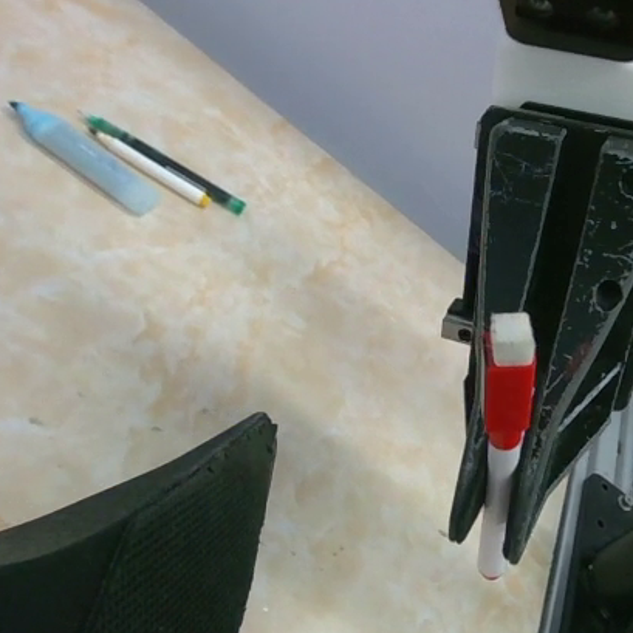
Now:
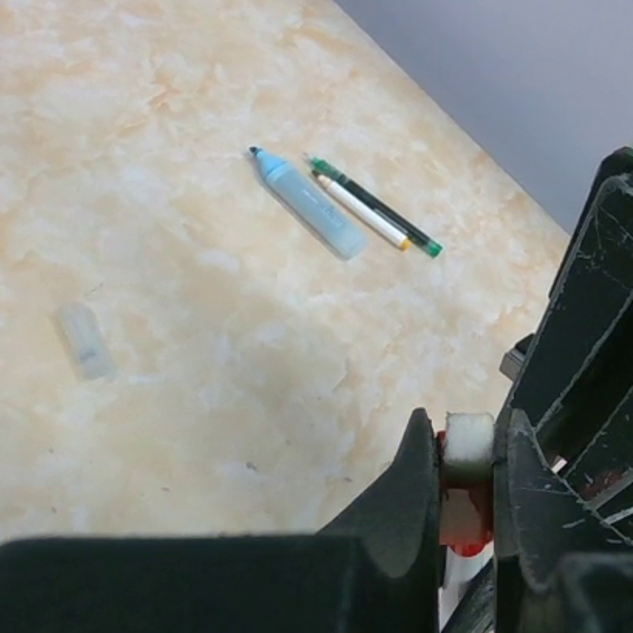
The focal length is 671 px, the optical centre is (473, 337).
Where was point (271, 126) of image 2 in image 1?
[35, 84]
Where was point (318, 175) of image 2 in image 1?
[96, 133]
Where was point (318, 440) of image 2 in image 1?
[117, 391]
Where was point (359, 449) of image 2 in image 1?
[169, 399]
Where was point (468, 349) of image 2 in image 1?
[283, 299]
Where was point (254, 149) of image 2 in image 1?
[14, 103]
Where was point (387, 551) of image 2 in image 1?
on the gripper
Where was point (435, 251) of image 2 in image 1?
[239, 208]
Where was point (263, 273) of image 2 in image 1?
[37, 227]
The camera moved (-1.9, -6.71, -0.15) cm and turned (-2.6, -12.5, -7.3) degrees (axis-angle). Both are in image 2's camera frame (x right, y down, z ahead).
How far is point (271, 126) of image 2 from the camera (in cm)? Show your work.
In image 1: (35, 84)
Lens distortion: too large to triangulate
Estimated depth ≈ 49.5 cm
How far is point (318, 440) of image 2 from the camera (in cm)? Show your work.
In image 1: (117, 391)
Lens distortion: small
With the camera's turn undone = (117, 391) rotated by (2.6, 12.5, 7.3) degrees = (286, 324)
Shift in y = 324 - 440 = -116 px
Pixels from centre = 324 - 337 = -13 px
Depth = (focal length × move down - pixels from centre × move ahead) / shift = (671 × (-6.71) - (-13) × (-0.15)) / (-116) = (-4502.41 - 1.95) / (-116) = -4504.36 / (-116) = 38.8 cm
